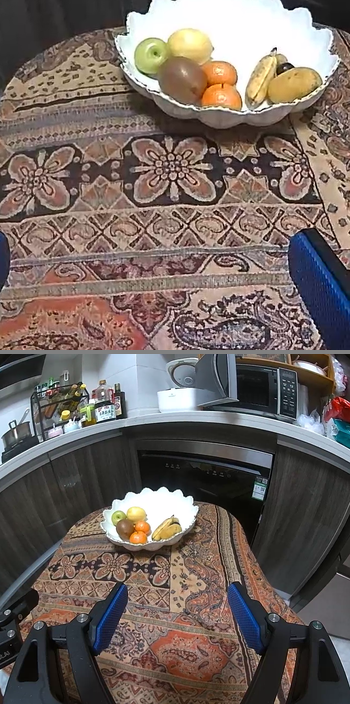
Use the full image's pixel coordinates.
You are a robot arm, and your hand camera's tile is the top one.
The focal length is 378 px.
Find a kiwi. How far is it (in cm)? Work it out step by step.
Location: (183, 80)
Endpoints: (159, 70), (205, 89)
Size in pixels = √((205 − 159)² + (89 − 70)²) = 50 px
Physical size ≈ 5.7 cm
Depth = focal length × physical size / size in pixels = 378 × 5.7 / 50 = 43.1 cm
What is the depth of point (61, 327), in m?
0.276
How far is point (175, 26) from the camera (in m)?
0.545
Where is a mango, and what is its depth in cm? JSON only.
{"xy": [295, 84], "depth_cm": 40.1}
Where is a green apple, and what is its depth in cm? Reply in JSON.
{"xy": [152, 53], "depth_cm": 46.9}
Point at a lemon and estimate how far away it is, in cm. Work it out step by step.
Location: (191, 44)
Endpoints: (168, 38), (212, 50)
Size in pixels = √((212 − 168)² + (50 − 38)²) = 46 px
Physical size ≈ 6.0 cm
Depth = focal length × physical size / size in pixels = 378 × 6.0 / 46 = 49.3 cm
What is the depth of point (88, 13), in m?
0.741
